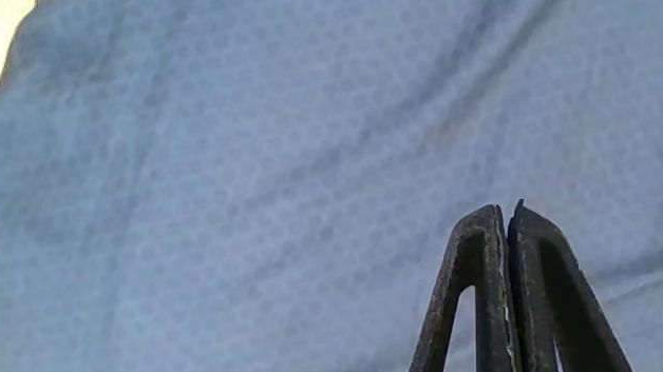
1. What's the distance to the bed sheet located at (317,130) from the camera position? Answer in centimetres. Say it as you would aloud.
twenty-eight centimetres
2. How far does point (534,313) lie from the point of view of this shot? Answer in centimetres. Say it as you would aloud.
ten centimetres
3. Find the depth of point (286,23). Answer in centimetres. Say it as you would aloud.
twenty-seven centimetres
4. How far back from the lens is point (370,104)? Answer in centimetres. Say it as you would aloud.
twenty-eight centimetres
